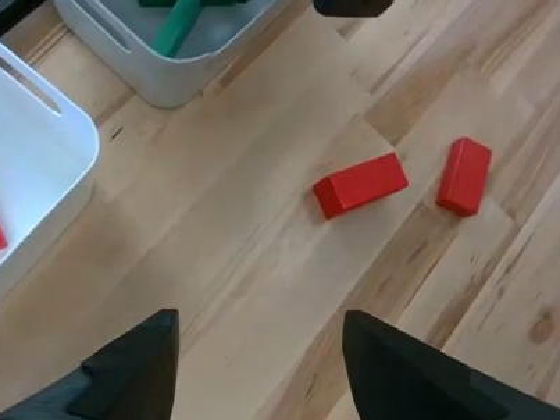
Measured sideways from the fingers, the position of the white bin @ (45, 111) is 12.5 cm to the left.
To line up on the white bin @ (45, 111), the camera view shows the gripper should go up.
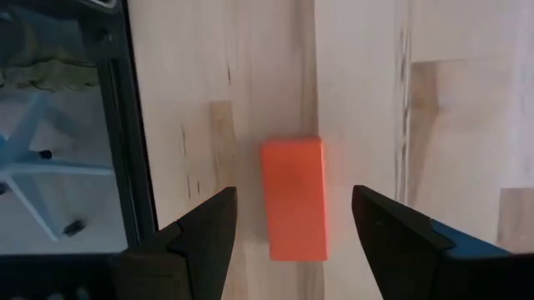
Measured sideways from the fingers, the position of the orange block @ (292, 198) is 0.1 cm to the left.
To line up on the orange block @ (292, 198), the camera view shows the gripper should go down.
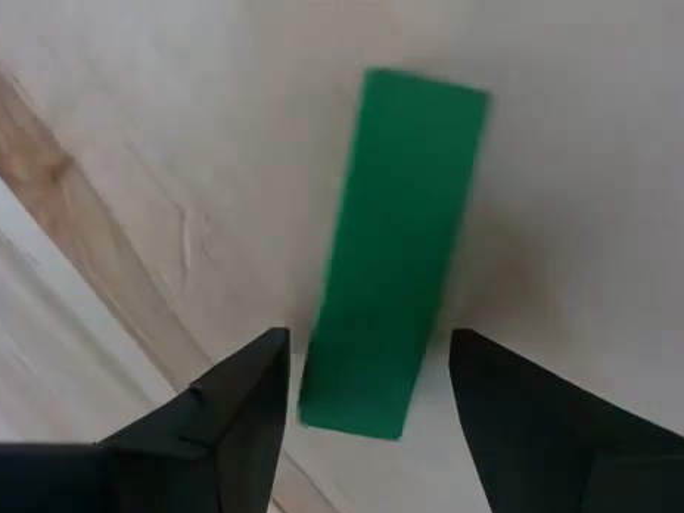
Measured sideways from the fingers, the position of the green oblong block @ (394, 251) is 0.2 cm to the right.
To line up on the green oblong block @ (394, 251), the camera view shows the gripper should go up.
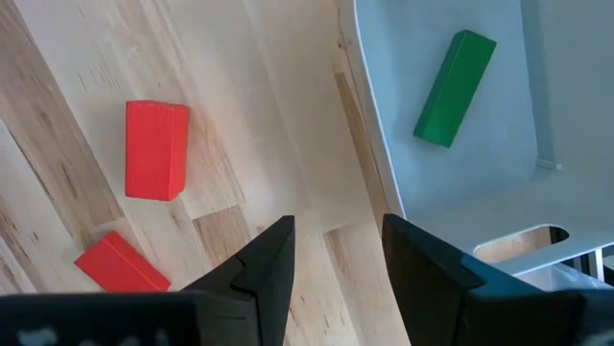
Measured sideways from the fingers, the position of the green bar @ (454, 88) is 8.6 cm to the right.
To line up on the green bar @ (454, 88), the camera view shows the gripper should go up.
